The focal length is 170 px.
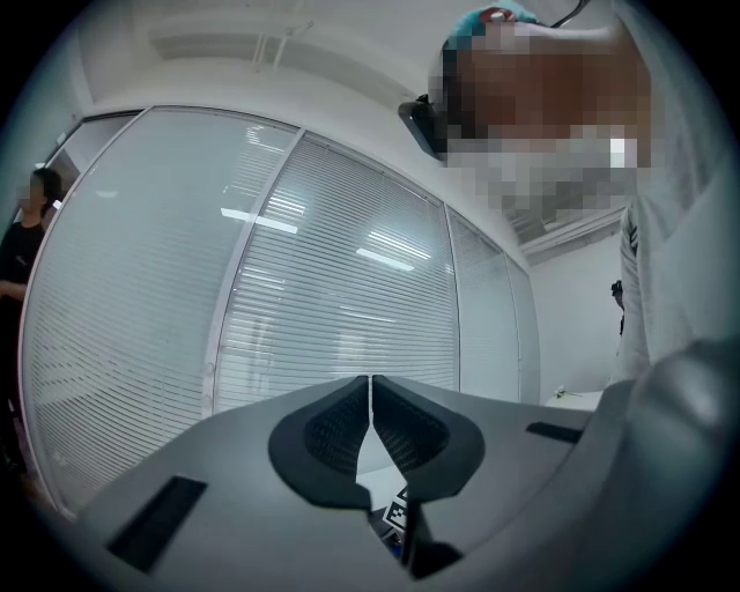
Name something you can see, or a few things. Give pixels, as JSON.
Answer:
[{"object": "window blinds", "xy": [334, 276]}]

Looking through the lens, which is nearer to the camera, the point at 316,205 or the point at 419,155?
the point at 316,205

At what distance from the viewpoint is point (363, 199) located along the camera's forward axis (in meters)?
0.822

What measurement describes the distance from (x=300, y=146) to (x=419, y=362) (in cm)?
122.8

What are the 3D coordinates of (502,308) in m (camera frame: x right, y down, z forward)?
(1.157, 0.121, 1.323)

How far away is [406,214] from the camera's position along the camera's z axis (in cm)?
95.4

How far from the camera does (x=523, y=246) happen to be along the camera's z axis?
2.185m

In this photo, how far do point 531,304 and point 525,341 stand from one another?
783mm

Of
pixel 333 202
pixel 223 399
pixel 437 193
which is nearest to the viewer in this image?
pixel 223 399

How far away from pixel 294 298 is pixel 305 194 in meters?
0.457

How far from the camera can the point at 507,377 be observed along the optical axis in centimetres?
115.7

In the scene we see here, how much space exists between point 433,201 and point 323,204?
847 mm

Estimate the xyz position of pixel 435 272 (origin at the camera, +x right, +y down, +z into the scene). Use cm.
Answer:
(36.5, -12.6, 95.1)

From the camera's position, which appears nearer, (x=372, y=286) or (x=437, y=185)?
(x=372, y=286)

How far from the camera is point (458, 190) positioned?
1448 millimetres

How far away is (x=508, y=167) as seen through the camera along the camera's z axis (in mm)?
1572

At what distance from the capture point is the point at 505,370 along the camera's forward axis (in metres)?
1.157

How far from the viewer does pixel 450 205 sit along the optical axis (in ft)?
4.035
